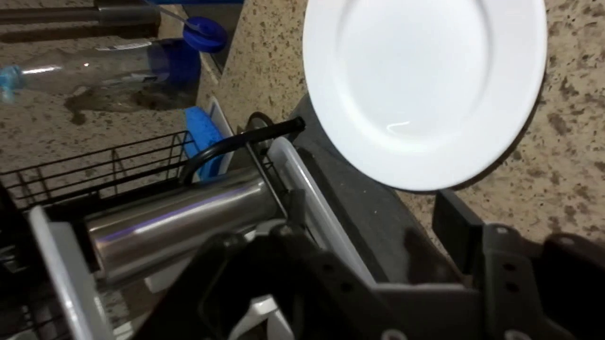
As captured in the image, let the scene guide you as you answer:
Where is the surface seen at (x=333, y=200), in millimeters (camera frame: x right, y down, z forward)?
(34, 36, 409)

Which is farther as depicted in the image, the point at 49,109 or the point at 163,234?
the point at 49,109

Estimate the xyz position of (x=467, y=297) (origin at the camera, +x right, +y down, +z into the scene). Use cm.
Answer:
(4.3, 3.4, 9.3)

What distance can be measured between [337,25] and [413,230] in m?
0.21

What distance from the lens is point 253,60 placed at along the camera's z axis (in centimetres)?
47.8

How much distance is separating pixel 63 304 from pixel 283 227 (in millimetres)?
212

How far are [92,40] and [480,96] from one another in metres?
0.71

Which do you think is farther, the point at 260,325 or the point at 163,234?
the point at 260,325

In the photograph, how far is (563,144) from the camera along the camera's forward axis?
22.4 cm

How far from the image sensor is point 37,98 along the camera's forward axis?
0.58 metres

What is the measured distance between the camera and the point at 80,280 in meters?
0.26

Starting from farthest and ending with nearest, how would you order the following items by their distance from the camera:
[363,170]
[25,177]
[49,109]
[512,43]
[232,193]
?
1. [49,109]
2. [25,177]
3. [232,193]
4. [363,170]
5. [512,43]

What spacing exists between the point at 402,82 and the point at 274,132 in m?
0.16

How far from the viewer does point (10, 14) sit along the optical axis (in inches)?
22.81

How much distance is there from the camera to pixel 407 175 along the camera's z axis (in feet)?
1.00

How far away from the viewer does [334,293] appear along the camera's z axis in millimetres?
85

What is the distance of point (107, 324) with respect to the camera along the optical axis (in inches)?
10.02

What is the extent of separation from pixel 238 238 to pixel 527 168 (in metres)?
0.22

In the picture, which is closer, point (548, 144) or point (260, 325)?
point (548, 144)

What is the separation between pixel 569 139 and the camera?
0.725ft

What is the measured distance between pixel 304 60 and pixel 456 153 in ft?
0.61

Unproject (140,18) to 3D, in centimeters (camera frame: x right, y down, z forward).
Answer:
(-32.4, -30.1, 68.3)

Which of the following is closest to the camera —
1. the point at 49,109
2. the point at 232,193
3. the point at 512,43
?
the point at 512,43
